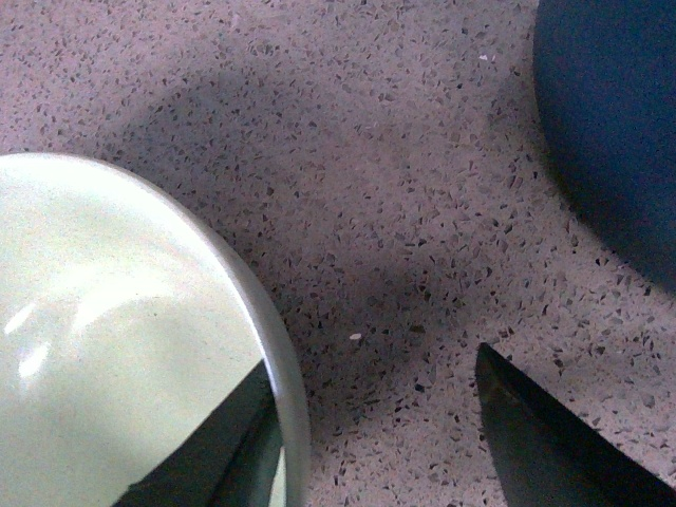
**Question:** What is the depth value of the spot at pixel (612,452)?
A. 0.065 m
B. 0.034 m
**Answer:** A.

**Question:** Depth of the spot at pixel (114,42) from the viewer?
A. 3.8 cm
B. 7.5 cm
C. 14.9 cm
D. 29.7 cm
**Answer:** C.

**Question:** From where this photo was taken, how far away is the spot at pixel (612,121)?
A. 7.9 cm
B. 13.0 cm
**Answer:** A.

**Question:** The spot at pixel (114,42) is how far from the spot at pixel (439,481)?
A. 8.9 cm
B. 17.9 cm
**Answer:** B.

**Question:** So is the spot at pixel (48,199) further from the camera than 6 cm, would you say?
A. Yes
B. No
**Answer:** A.

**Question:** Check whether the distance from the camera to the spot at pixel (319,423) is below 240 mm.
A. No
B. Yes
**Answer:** B.

